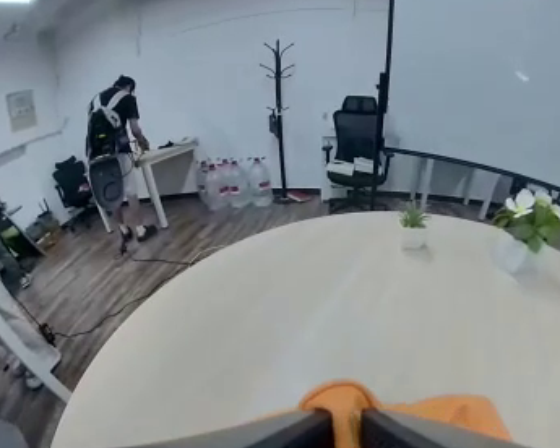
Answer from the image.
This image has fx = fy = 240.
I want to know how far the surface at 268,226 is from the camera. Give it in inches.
Depth: 97.4 inches.

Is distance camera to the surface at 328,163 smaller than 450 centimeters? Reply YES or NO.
YES.

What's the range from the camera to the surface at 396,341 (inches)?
Around 9.0 inches.

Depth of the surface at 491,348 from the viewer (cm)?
About 18.7 centimeters from the camera.

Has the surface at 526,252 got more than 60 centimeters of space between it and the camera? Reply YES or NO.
NO.

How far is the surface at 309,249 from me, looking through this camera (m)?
About 0.453 meters from the camera.

